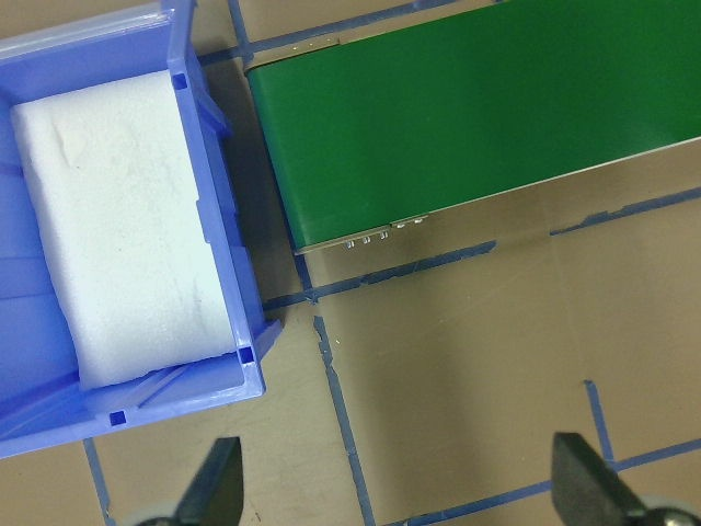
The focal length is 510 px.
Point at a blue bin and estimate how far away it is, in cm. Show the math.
Location: (45, 410)
Edges: (50, 29), (147, 422)
Size in pixels = √((147 - 50)² + (422 - 29)²) = 405 px
Actual size ≈ 31.4 cm
Depth = focal length · actual size / size in pixels = 510 · 31.4 / 405 = 39.5 cm
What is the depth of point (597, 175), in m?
0.49
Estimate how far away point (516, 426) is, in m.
0.49
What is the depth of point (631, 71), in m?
0.42
